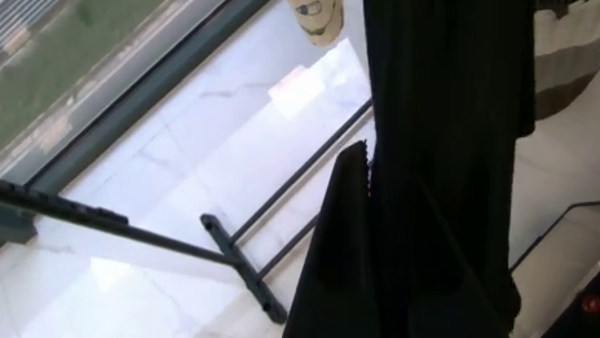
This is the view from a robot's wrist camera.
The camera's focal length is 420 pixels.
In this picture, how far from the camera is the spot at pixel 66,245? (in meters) Roughly 1.48 meters from the viewpoint.
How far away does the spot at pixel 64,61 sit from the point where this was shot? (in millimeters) I'd say 1372 millimeters.
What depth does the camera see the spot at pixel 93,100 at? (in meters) Somewhere near 1.51 meters.
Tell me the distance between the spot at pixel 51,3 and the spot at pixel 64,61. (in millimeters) About 189 millimeters.
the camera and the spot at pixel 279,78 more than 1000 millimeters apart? yes
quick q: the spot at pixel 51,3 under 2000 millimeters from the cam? yes
